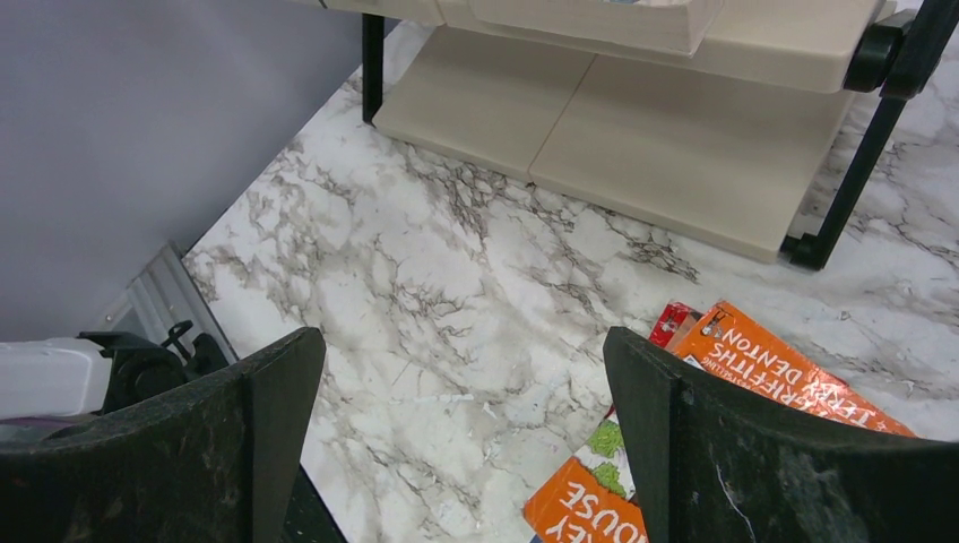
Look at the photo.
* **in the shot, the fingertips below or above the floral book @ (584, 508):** Above
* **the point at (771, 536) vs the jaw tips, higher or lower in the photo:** Lower
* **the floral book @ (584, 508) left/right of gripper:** Right
